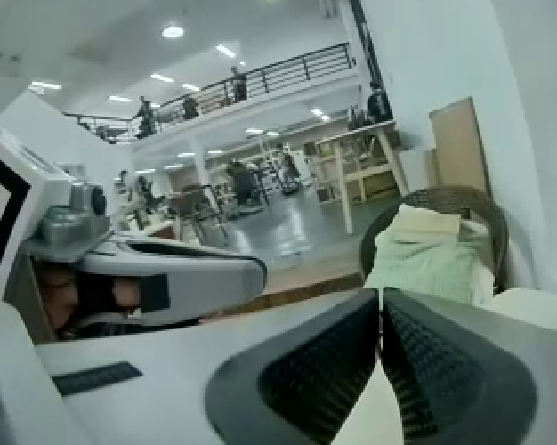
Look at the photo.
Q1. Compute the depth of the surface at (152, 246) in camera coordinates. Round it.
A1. Somewhere near 0.19 m.

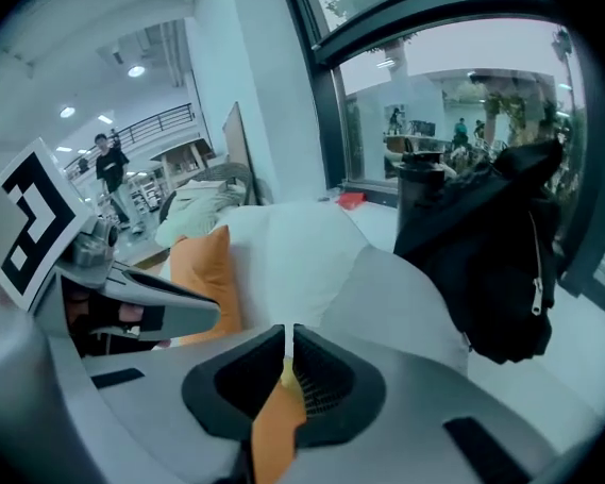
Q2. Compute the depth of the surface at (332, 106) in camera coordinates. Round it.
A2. Somewhere near 0.59 m.

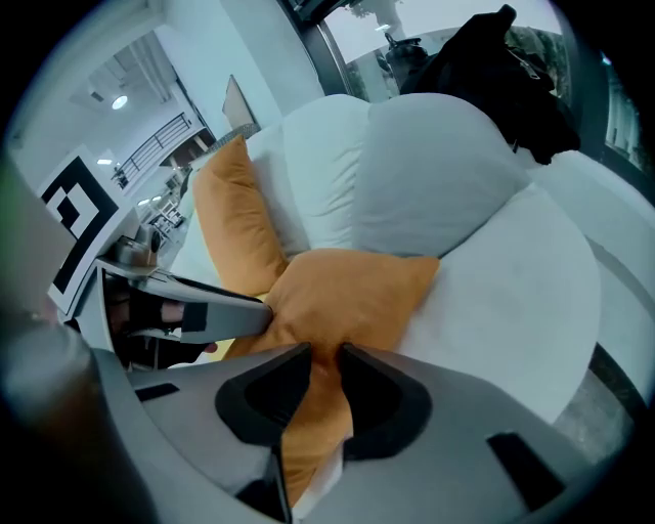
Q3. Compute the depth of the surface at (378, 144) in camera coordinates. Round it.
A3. Somewhere near 0.19 m.

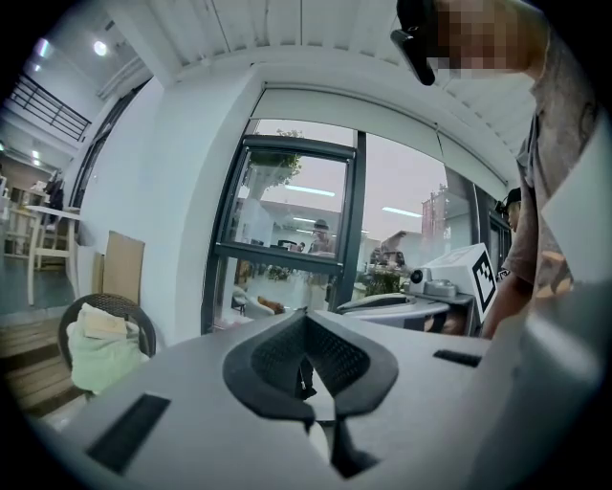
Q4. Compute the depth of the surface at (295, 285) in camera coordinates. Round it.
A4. Somewhere near 1.06 m.

